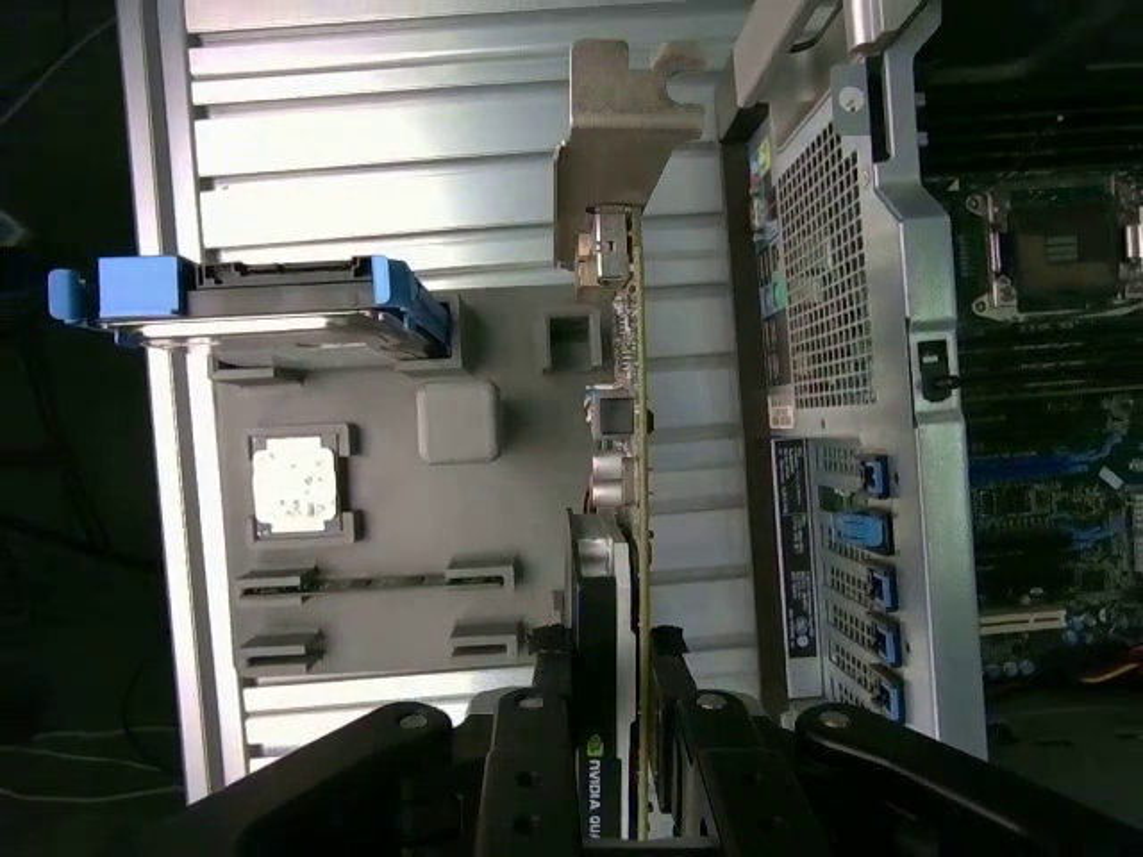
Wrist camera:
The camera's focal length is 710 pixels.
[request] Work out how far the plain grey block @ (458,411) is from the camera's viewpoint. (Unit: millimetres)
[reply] 247
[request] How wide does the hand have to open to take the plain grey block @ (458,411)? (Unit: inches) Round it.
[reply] 1
